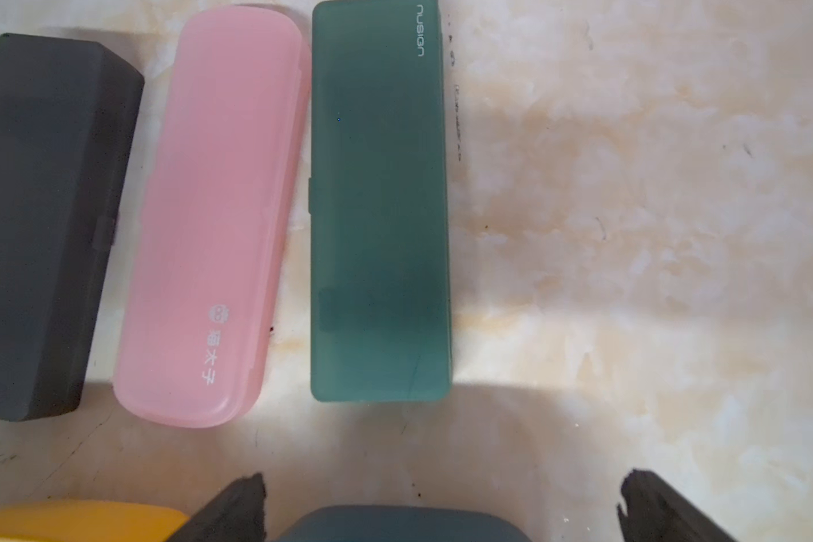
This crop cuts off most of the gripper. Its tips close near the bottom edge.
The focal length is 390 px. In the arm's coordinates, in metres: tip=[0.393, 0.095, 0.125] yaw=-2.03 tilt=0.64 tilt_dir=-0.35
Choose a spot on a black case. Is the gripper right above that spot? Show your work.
Black case: at (3, 359)
Where the gripper would land: (464, 431)
Offset right in the picture ≈ -0.246 m
Offset up in the picture ≈ 0.033 m
Picture right, in the arm's axes = (cos(yaw), sin(yaw)) = (cos(-2.03), sin(-2.03)) = (-0.443, -0.896)
Picture up, in the arm's axes = (-sin(yaw), cos(yaw)) = (0.896, -0.443)
Move = offset right × picture right + offset up × picture up = -0.246 × (-0.443, -0.896) + 0.033 × (0.896, -0.443) = (0.139, 0.206) m
New position = tip + move = (0.393, 0.095) + (0.139, 0.206) = (0.532, 0.301) m
Length of the move = √(0.139² + 0.206²) = 0.249 m
Lined up (within 0.02 m)? 0.249 ≥ 0.02, so no
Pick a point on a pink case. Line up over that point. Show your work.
Pink case: at (216, 204)
Where the gripper would land: (464, 431)
Offset right in the picture ≈ -0.139 m
Offset up in the picture ≈ 0.114 m
Picture right, in the arm's axes = (cos(yaw), sin(yaw)) = (cos(-2.03), sin(-2.03)) = (-0.443, -0.896)
Picture up, in the arm's axes = (-sin(yaw), cos(yaw)) = (0.896, -0.443)
Move = offset right × picture right + offset up × picture up = -0.139 × (-0.443, -0.896) + 0.114 × (0.896, -0.443) = (0.164, 0.074) m
New position = tip + move = (0.393, 0.095) + (0.164, 0.074) = (0.557, 0.169) m
Length of the move = √(0.164² + 0.074²) = 0.180 m
Lined up before the move (within 0.02 m)? 0.180 ≥ 0.02, so no
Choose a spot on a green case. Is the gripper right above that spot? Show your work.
Green case: at (380, 280)
Where the gripper would land: (464, 431)
Offset right in the picture ≈ -0.042 m
Offset up in the picture ≈ 0.072 m
Picture right, in the arm's axes = (cos(yaw), sin(yaw)) = (cos(-2.03), sin(-2.03)) = (-0.443, -0.896)
Picture up, in the arm's axes = (-sin(yaw), cos(yaw)) = (0.896, -0.443)
Move = offset right × picture right + offset up × picture up = -0.042 × (-0.443, -0.896) + 0.072 × (0.896, -0.443) = (0.083, 0.006) m
New position = tip + move = (0.393, 0.095) + (0.083, 0.006) = (0.476, 0.101) m
Length of the move = √(0.083² + 0.006²) = 0.083 m
Lined up (within 0.02 m)? 0.083 ≥ 0.02, so no
